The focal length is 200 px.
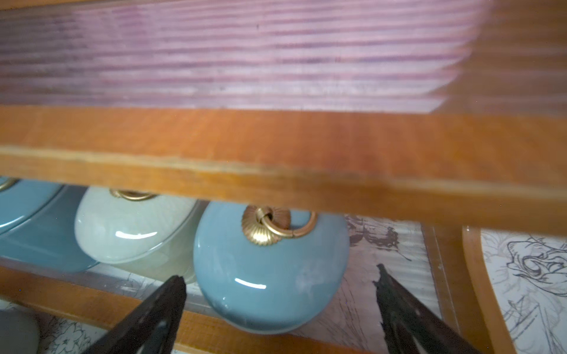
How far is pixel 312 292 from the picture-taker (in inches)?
3.41

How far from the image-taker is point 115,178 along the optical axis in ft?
0.172

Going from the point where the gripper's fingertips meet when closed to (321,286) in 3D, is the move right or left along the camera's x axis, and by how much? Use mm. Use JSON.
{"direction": "right", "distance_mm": 19}

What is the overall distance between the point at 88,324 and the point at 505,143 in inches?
9.85

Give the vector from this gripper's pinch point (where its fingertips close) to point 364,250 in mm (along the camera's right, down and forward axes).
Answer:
(74, 11, 78)

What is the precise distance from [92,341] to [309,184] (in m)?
0.231

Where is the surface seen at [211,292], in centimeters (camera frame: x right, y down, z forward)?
(-3.0, 4.9, 8.9)

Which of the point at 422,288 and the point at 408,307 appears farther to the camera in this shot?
the point at 422,288

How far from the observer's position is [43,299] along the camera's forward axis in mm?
163

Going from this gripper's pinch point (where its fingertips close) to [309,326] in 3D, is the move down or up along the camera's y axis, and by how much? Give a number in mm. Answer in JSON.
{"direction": "down", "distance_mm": 56}

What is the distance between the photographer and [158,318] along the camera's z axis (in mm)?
77

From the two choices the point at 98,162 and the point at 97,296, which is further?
the point at 97,296

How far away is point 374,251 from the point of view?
0.172 m

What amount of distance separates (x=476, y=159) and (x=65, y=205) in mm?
209

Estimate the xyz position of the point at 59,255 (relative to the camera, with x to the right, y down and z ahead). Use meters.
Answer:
(-0.166, 0.057, 0.150)

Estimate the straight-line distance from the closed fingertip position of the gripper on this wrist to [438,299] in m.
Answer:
0.135

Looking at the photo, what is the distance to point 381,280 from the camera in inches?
3.59

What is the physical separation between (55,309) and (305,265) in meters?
0.213

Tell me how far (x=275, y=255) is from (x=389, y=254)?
5.13 inches

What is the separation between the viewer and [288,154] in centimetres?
4.3

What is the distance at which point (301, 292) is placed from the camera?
3.37 inches

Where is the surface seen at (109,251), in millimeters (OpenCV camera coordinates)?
(-90, 39, 106)

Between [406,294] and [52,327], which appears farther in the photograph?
[52,327]

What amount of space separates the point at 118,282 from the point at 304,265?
7.53 inches

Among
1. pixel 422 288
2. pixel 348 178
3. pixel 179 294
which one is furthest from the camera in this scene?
pixel 422 288

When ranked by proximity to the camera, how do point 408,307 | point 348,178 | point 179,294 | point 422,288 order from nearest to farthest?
1. point 348,178
2. point 408,307
3. point 179,294
4. point 422,288

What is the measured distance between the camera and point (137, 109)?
0.189 ft
